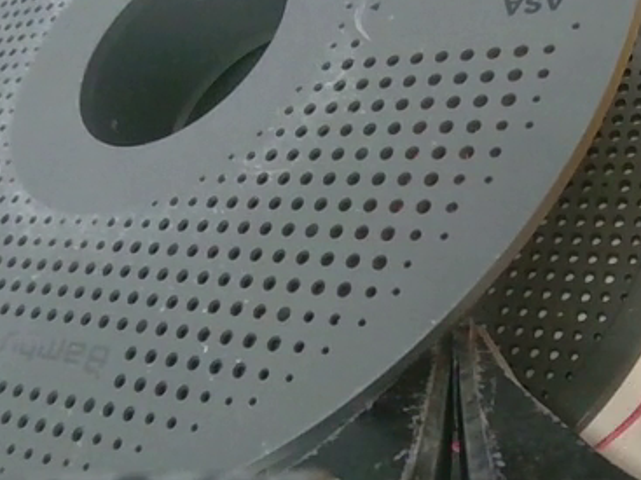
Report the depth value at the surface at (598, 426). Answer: 14.4 cm
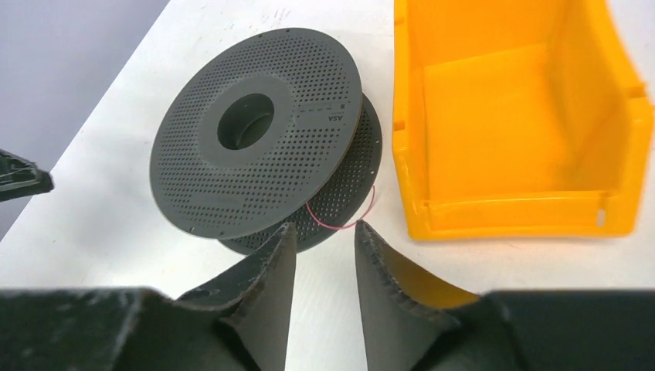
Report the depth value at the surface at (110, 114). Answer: 48.6 cm
